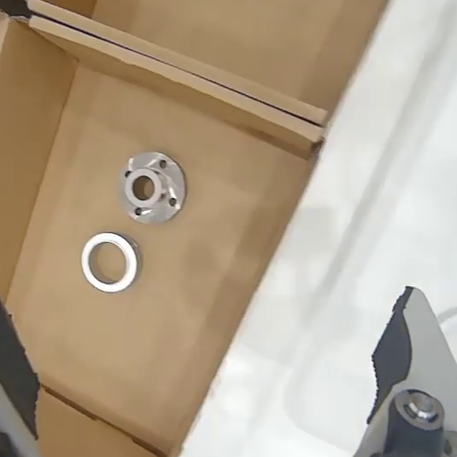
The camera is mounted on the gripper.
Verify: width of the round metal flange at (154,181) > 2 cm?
Yes.
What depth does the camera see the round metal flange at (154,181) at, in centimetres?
30.5 cm.
